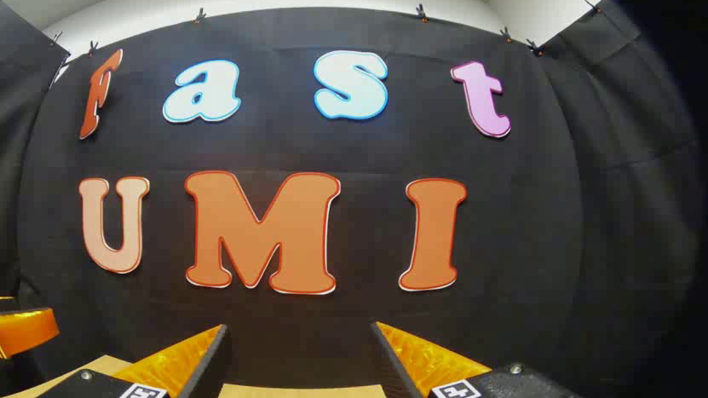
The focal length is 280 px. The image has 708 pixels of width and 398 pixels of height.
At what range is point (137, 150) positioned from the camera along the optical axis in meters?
0.520

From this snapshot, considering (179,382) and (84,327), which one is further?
(84,327)

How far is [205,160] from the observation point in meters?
0.565

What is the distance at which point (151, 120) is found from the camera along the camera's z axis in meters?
0.539

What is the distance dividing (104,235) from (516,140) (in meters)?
1.203

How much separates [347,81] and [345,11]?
0.335 meters

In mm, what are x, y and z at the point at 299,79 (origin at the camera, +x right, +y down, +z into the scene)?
(-126, -351, 635)

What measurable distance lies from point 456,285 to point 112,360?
103.8 centimetres

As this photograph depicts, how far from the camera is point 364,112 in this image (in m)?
0.643

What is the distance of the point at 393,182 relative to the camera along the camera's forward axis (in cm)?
62.1

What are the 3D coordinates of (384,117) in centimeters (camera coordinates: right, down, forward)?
(8.2, -22.6, 64.5)

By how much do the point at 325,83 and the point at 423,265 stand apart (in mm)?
556

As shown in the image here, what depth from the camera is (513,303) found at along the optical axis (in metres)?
0.651

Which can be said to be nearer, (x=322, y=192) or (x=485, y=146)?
(x=322, y=192)

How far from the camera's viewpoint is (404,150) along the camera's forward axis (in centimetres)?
63.8

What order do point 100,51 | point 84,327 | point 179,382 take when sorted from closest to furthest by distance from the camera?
point 179,382 < point 84,327 < point 100,51

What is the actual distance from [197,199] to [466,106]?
2.473 ft

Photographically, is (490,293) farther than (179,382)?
Yes

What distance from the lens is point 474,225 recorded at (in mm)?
643

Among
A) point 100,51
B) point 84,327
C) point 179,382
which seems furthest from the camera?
point 100,51

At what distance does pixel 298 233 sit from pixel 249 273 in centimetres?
14.7

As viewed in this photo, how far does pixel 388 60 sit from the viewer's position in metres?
0.683

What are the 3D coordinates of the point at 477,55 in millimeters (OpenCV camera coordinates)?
(453, -542, 749)
